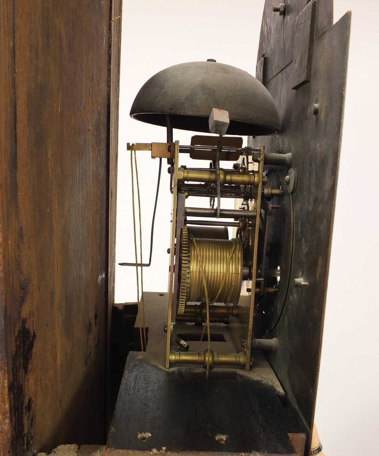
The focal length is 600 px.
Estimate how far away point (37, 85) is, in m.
0.341
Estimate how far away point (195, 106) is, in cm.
41.7
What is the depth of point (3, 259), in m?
0.316
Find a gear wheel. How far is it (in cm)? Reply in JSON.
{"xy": [184, 271], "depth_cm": 45.6}
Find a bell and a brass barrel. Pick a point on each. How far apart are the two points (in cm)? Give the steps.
Bell: at (205, 95), depth ≈ 41.7 cm
Brass barrel: at (212, 269), depth ≈ 45.7 cm
Offset across the image ≈ 12.2 cm
Depth offset = 45.7 - 41.7 = 4.0 cm
Distance = √(offset across the image² + depth offset²) = √(12.2² + 4.0²) = 12.8 cm
